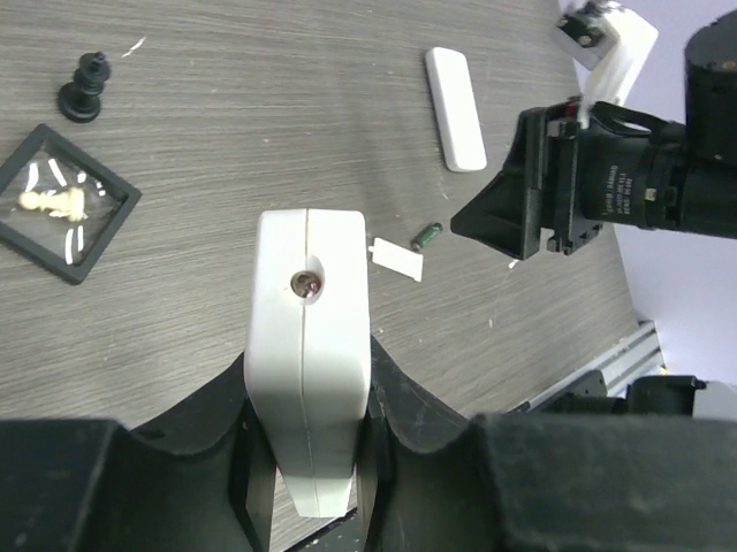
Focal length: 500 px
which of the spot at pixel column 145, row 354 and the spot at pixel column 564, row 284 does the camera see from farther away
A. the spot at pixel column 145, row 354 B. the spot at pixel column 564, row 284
B
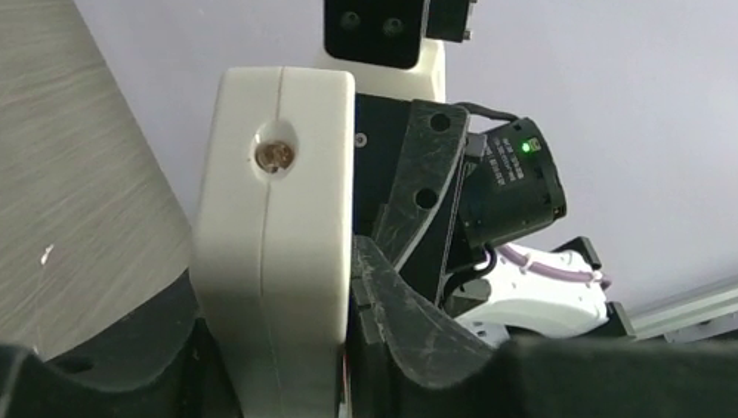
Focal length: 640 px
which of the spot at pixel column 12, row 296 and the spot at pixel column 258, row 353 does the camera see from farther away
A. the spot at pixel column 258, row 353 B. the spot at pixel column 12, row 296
B
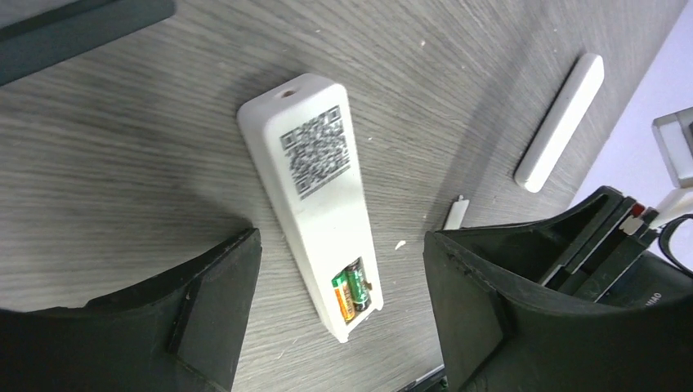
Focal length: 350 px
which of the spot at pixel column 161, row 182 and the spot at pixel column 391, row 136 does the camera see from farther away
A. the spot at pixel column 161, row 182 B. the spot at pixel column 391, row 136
B
